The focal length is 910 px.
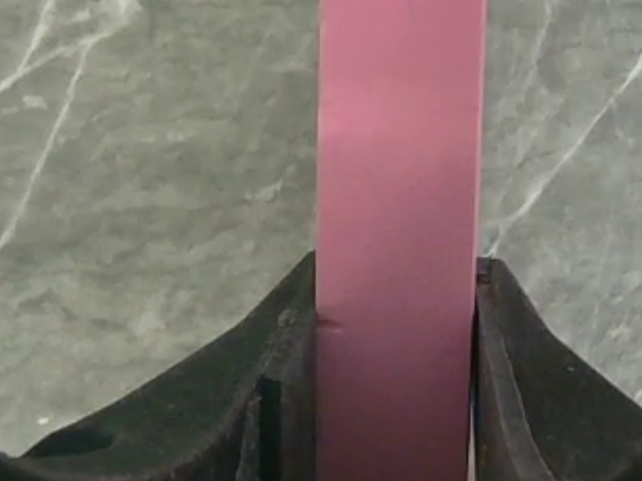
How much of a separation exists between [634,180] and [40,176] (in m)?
0.301

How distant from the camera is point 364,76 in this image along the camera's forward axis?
4.19 inches

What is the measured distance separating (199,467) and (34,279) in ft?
1.144

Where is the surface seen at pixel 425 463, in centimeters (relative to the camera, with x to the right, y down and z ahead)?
(1.4, 2.8, 11.8)

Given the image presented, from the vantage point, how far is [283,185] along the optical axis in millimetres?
419

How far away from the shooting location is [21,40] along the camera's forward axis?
376mm

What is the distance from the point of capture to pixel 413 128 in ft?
0.351

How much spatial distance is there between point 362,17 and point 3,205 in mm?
313

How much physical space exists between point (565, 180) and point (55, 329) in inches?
10.10

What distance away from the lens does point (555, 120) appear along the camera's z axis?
456mm

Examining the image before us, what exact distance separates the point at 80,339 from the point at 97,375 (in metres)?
0.018

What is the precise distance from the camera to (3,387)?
1.331ft

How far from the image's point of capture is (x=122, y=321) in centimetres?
41.4

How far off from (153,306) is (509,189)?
18.2 centimetres

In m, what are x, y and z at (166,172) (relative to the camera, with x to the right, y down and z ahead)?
(-0.066, -0.030, 0.404)

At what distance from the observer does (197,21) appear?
1.288 feet

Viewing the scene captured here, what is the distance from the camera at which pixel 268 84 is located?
1.335 feet

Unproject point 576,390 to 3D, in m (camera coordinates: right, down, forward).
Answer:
(0.025, 0.014, 0.087)
